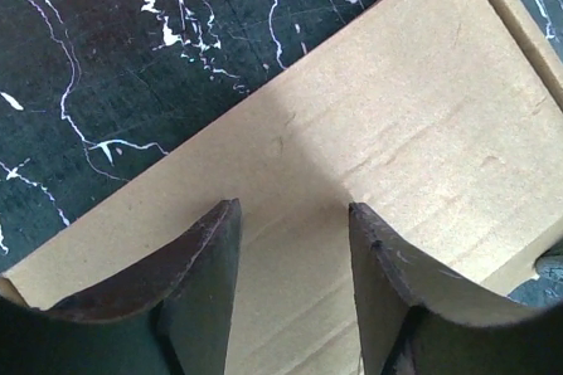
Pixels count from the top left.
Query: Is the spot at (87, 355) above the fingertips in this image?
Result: no
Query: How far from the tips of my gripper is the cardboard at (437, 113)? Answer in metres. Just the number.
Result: 0.056
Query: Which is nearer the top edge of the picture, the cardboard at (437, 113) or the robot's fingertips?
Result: the cardboard at (437, 113)
